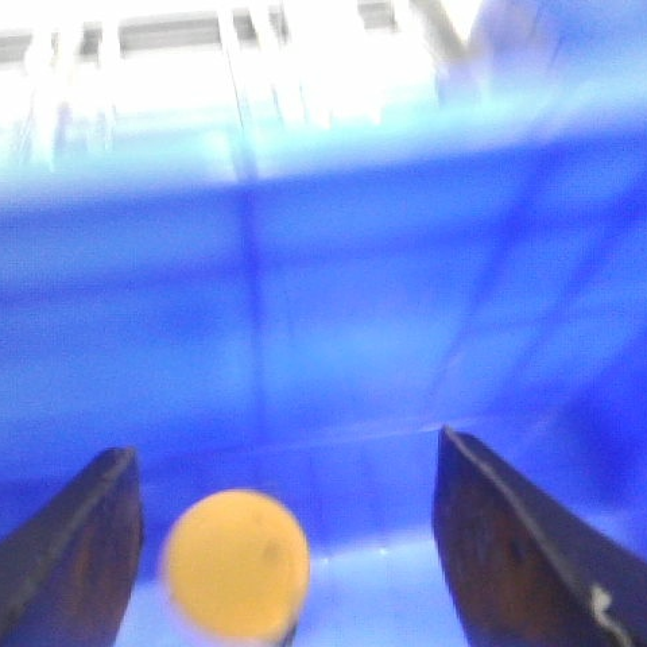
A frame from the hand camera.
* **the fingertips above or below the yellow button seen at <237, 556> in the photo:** above
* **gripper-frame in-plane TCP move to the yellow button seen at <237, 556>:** 0.5 inches to the left, 2.3 inches down
